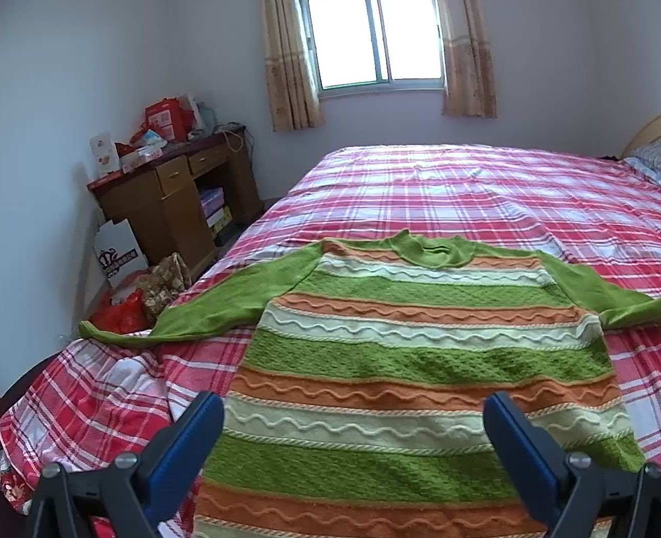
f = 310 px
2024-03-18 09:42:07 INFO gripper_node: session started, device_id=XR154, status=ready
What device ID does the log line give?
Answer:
The log line gives the device ID as XR154.
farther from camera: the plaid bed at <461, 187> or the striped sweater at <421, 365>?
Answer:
The plaid bed
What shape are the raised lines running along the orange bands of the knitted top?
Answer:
Wavy lines
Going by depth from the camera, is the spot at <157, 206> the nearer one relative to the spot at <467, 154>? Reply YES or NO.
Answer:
NO
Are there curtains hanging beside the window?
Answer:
Yes, there are curtains on both sides of the window.
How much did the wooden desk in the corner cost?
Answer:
I can't tell the desk's price from this photo.
